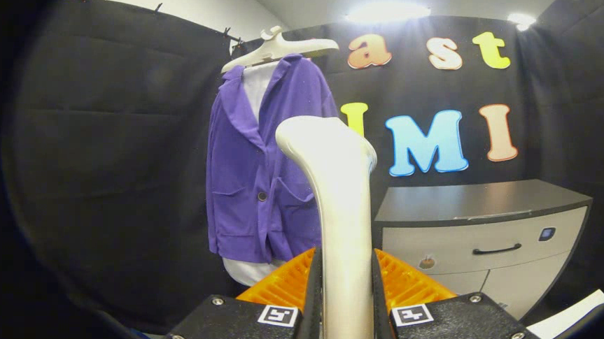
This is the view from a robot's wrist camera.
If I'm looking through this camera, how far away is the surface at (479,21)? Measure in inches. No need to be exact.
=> 28
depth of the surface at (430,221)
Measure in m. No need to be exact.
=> 0.37
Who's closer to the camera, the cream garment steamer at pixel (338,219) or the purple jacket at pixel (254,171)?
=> cream garment steamer
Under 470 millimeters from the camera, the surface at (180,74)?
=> No
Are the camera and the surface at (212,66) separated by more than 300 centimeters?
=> No
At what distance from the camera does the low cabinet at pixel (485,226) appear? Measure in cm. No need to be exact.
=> 32
